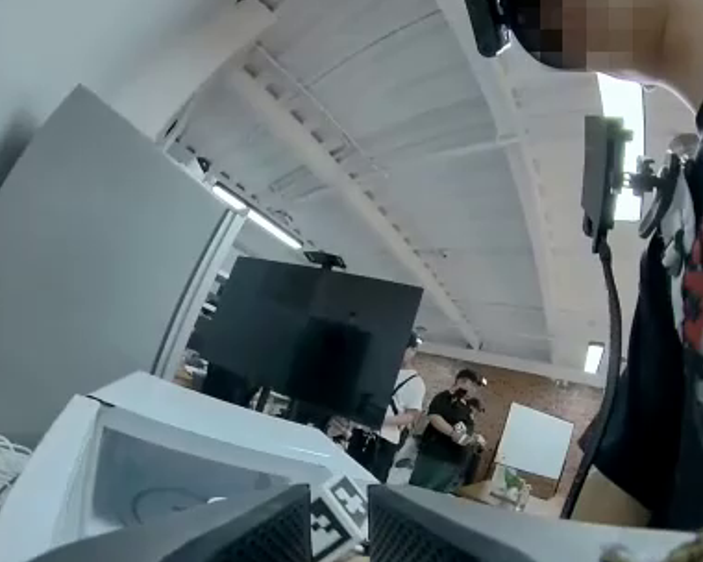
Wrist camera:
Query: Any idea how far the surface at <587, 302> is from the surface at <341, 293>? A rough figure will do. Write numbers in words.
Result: Ten feet.
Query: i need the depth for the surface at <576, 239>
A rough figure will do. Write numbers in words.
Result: Seven feet.
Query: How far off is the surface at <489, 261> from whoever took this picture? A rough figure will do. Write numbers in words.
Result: Ten feet.
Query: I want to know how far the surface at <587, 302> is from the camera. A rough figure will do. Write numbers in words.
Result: Nine feet.
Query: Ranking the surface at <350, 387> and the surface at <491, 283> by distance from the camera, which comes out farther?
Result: The surface at <491, 283>.
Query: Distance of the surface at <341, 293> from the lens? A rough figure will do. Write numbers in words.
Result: Five feet.
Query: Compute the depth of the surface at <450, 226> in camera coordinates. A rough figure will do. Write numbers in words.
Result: Nine feet.
